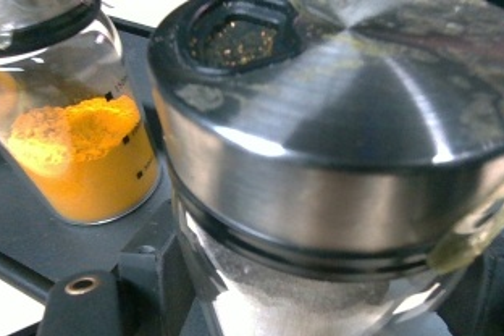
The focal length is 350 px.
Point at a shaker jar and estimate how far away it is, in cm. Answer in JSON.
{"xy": [54, 109], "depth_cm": 14.1}
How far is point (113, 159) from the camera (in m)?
0.172
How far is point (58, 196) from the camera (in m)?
0.179
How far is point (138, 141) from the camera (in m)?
0.182
